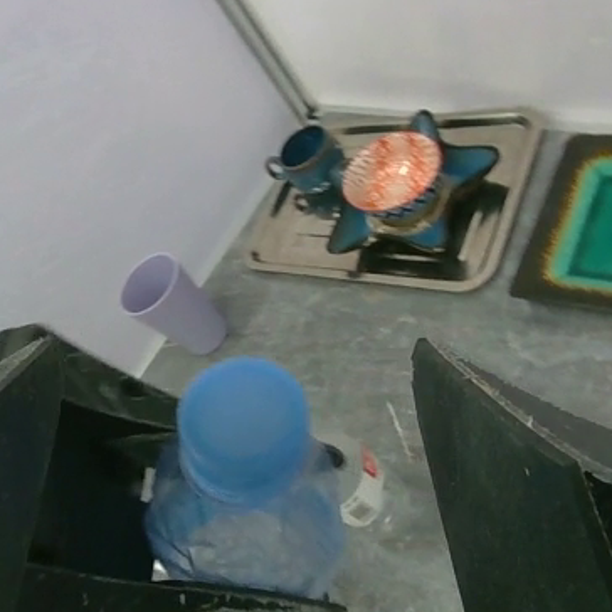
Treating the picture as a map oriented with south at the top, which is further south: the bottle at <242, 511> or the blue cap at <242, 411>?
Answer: the blue cap
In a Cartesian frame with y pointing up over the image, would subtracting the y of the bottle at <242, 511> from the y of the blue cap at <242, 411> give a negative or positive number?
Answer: positive
